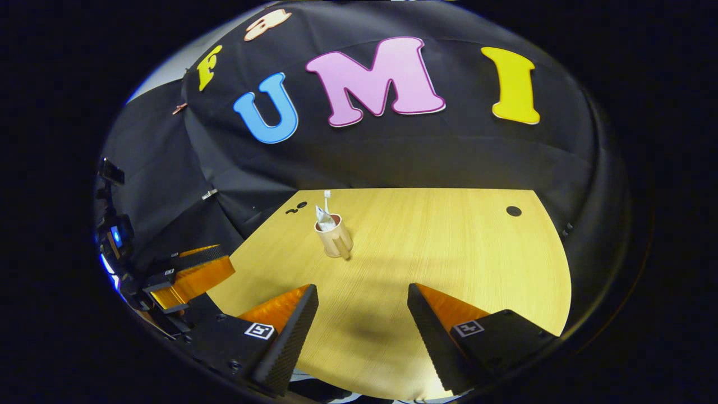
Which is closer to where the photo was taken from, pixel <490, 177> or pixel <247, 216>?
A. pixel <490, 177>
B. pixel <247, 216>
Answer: A
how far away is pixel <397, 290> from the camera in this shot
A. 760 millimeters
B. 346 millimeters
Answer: B
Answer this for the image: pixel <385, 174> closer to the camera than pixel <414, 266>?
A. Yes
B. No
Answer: B
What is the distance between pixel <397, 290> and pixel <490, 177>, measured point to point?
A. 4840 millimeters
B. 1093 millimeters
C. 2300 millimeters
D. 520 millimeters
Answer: D
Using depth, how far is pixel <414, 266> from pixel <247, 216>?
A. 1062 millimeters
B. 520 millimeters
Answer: A
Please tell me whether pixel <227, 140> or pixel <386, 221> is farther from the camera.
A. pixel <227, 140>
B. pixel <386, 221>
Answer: A
